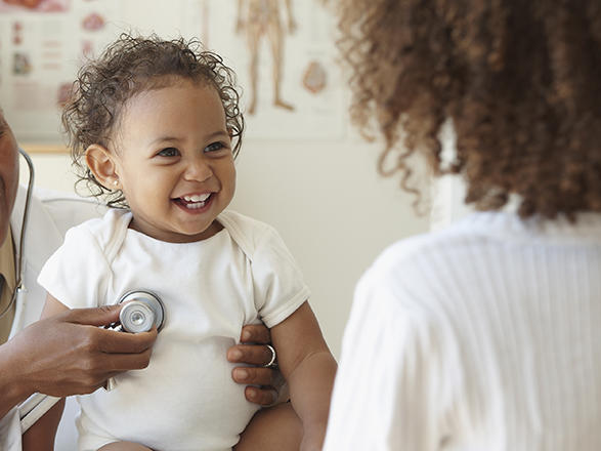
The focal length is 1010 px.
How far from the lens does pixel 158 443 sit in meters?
1.31

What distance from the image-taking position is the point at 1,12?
12.5 ft

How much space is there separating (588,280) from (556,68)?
15 cm

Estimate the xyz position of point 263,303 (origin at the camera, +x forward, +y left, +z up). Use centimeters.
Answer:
(133, 5, -10)

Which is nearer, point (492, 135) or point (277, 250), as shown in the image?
point (492, 135)

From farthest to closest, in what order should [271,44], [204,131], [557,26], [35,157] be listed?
[271,44] → [35,157] → [204,131] → [557,26]

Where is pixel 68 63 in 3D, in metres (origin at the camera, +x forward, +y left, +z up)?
(3.83, 0.90, 0.63)

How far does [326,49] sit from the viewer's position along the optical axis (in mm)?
4079

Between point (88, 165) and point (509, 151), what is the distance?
80 cm

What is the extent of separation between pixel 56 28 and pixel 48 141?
0.45 meters

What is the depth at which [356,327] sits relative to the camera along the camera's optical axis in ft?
2.52

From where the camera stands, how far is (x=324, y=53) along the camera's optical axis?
4090 millimetres

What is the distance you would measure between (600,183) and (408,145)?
0.15m

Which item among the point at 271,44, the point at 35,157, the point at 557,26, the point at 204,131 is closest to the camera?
the point at 557,26

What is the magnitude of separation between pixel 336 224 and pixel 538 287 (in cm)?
339

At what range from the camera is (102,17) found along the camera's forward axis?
3.86 meters

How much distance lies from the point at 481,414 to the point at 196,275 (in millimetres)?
619

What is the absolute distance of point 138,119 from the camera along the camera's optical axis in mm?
1311

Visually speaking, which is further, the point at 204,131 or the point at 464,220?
the point at 204,131

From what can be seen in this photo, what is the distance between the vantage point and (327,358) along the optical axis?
52.2 inches

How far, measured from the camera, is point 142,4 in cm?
390

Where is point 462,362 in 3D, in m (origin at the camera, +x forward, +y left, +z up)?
(0.73, -0.11, -0.10)

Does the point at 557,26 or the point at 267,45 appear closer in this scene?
the point at 557,26
